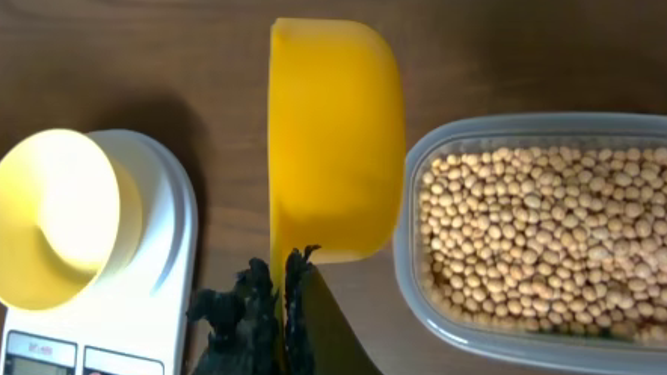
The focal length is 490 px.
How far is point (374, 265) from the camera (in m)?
0.326
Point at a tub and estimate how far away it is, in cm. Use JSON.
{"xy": [572, 123], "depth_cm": 25.0}
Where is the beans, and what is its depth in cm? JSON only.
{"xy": [572, 233], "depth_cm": 24.5}
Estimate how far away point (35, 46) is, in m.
0.482
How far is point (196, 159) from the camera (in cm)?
39.1
